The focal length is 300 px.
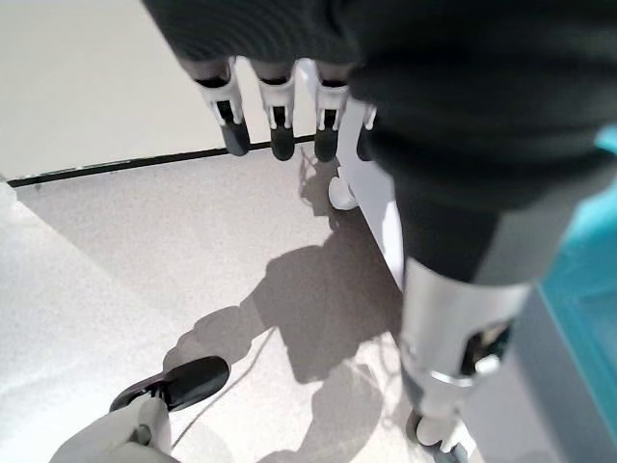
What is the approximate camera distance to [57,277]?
503 mm

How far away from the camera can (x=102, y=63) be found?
0.38 m

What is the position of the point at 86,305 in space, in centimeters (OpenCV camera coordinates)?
(-36.6, 8.2, 49.8)

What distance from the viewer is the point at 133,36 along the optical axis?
1.214 feet

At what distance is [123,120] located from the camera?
468mm

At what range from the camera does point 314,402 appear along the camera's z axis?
0.53 metres

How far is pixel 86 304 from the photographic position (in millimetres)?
499

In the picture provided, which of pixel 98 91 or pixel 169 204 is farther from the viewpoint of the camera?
pixel 169 204

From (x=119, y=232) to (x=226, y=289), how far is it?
0.22m

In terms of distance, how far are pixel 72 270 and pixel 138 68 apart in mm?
347

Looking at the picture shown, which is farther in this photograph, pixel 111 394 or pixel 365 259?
pixel 365 259

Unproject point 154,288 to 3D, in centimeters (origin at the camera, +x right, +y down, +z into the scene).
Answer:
(-27.1, 5.9, 53.5)

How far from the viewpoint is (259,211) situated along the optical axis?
0.64 meters

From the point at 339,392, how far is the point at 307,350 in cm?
9.6

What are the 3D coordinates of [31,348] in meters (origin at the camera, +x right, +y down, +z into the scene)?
(-0.421, 0.142, 0.457)

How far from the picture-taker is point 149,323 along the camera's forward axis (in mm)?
512

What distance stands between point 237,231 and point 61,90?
1.086 feet

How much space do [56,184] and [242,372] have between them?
19.16 inches

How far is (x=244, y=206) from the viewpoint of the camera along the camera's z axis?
24.99 inches

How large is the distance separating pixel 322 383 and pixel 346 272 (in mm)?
228

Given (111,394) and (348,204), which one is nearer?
(111,394)
